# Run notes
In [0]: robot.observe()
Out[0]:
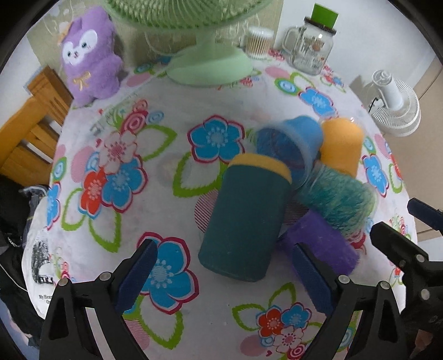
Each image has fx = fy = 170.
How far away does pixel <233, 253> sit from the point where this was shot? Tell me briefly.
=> 130 mm.
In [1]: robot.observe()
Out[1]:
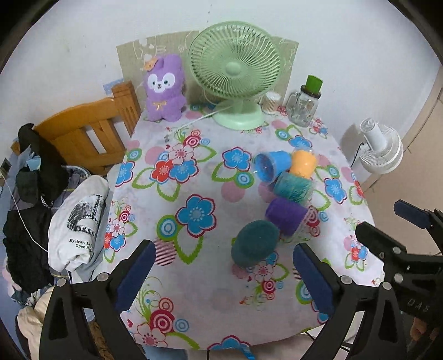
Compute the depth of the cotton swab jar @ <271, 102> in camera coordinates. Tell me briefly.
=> Maybe 515 mm.
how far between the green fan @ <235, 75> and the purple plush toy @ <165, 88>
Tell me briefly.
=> Straight line: 239 mm.
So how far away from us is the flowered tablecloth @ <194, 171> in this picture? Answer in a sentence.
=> The camera is 411 mm from the flowered tablecloth @ <194, 171>.
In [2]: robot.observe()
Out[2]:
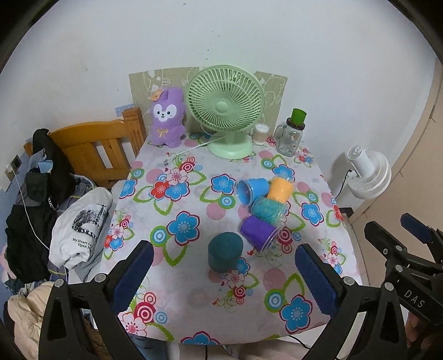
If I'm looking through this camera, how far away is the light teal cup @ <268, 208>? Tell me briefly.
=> Roughly 404 mm.
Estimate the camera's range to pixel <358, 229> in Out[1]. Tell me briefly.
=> Roughly 104 mm.
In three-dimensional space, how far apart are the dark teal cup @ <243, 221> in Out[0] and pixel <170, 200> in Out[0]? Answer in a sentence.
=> My estimate is 98 mm.
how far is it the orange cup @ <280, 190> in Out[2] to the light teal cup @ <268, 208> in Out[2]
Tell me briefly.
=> ~74 mm
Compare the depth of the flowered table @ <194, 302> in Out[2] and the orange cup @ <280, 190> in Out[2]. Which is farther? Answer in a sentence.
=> The farther one is the orange cup.
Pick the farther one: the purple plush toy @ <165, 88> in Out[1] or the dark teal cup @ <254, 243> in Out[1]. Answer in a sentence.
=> The purple plush toy is more distant.
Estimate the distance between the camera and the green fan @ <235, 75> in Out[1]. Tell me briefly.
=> Depth: 307 mm.
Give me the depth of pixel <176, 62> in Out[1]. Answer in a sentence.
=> It's about 393 mm away.
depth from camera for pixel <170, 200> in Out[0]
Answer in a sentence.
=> The camera is 192 mm from pixel <170, 200> in Out[0].
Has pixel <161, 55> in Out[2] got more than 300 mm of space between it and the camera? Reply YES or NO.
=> YES
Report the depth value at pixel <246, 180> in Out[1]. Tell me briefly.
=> 404 mm.
